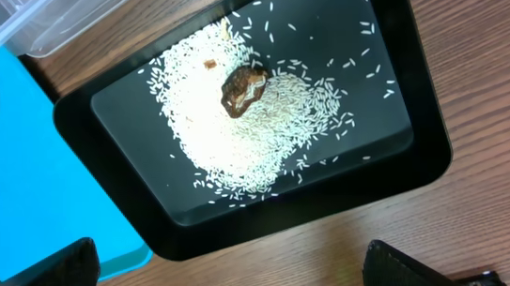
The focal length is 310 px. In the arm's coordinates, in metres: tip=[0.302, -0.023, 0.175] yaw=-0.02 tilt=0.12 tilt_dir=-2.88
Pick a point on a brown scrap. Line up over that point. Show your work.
Brown scrap: at (243, 87)
Where the gripper would land: (254, 95)
Gap right in the image ~ -0.008 m
Gap up in the image ~ 0.009 m
Image right, in the arm's axes = (cos(yaw), sin(yaw)) = (cos(-0.02), sin(-0.02)) = (1.000, -0.020)
Image up, in the arm's axes = (-sin(yaw), cos(yaw)) = (0.020, 1.000)
Move = gap right * image right + gap up * image up = -0.008 * (1.000, -0.020) + 0.009 * (0.020, 1.000) = (-0.008, 0.009) m
Goal = tip + move = (0.302, -0.023) + (-0.008, 0.009) = (0.294, -0.014) m
Distance to move = sqrt((-0.008)**2 + 0.009**2) = 0.012 m
Lined up before moving (within 0.02 m)? 0.012 < 0.02, so yes
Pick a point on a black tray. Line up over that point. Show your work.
Black tray: at (420, 159)
Where the gripper would land: (254, 95)
Gap right in the image ~ 0.138 m
Gap up in the image ~ -0.048 m
Image right, in the arm's axes = (cos(yaw), sin(yaw)) = (cos(-0.02), sin(-0.02)) = (1.000, -0.020)
Image up, in the arm's axes = (-sin(yaw), cos(yaw)) = (0.020, 1.000)
Move = gap right * image right + gap up * image up = 0.138 * (1.000, -0.020) + (-0.048) * (0.020, 1.000) = (0.137, -0.051) m
Goal = tip + move = (0.302, -0.023) + (0.137, -0.051) = (0.439, -0.074) m
Distance to move = sqrt(0.137**2 + (-0.051)**2) = 0.146 m
Lined up before moving (within 0.02 m)? 0.146 >= 0.02, so no
